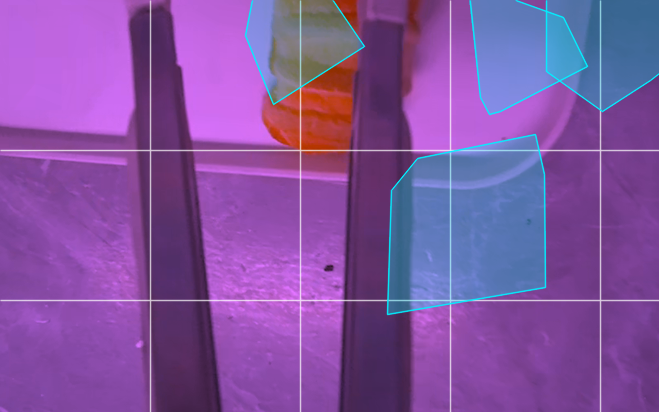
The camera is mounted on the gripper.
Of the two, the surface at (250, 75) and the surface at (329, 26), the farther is the surface at (250, 75).
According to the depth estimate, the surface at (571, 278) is 22.5cm from the camera.
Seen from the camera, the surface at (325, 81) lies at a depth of 18.3cm.
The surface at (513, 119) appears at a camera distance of 21.0cm.
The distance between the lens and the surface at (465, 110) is 21.0cm.
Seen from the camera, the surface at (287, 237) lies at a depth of 23.4cm.
